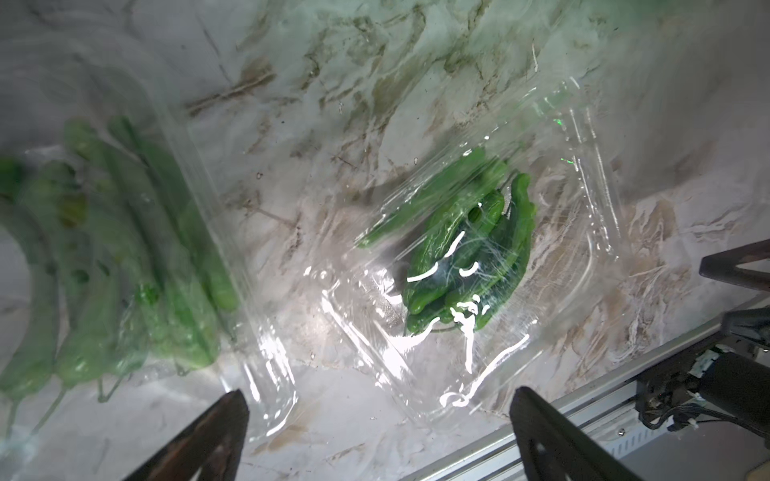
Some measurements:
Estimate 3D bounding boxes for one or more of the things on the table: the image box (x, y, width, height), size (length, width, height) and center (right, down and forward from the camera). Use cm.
- clear plastic container: [307, 79, 319, 343], [24.9, 20.6, 2.3], [9.5, 2.7, 21.7] cm

